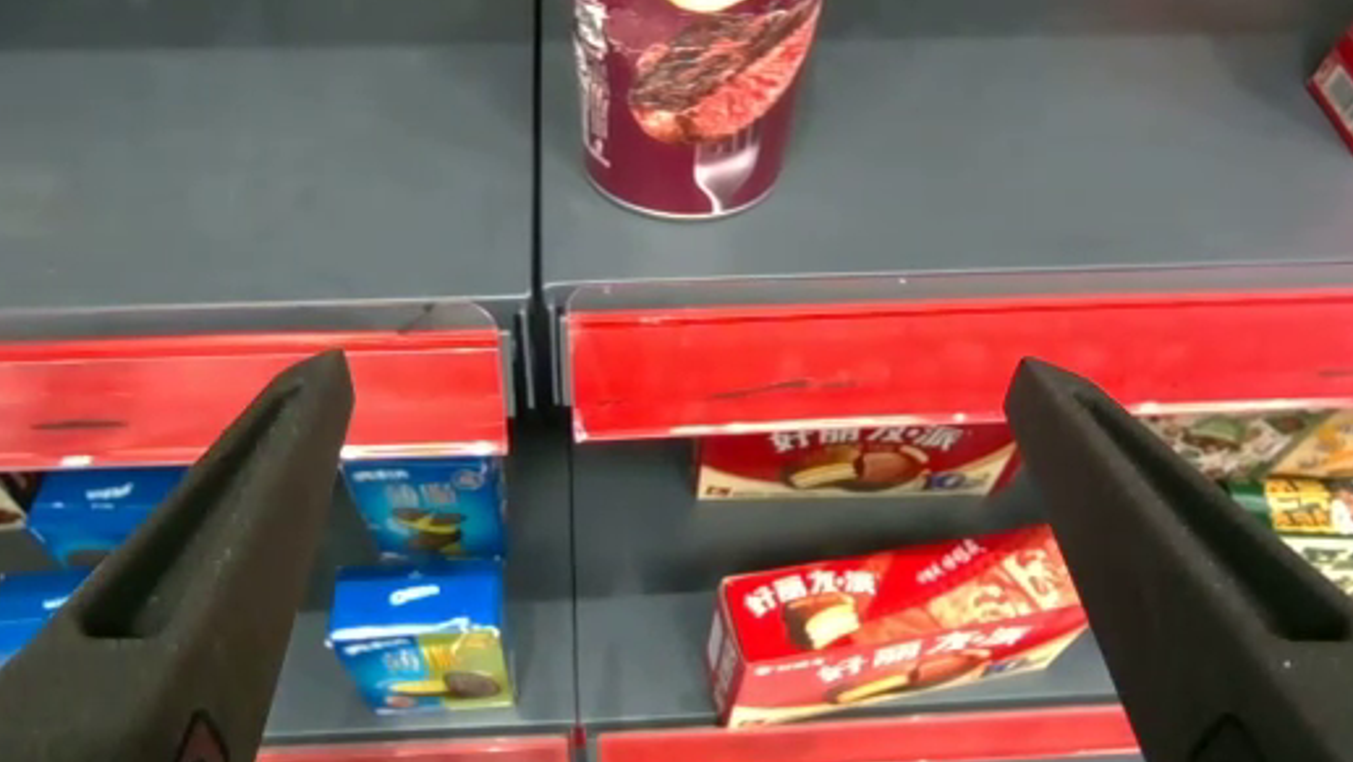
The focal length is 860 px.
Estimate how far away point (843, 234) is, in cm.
26.3
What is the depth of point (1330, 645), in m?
0.075
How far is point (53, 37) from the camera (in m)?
0.329
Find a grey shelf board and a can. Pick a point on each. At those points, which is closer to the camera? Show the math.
Grey shelf board: at (1061, 121), depth ≈ 29.3 cm
Can: at (694, 6), depth ≈ 20.9 cm
Comparison: 20.9 < 29.3
Answer: can
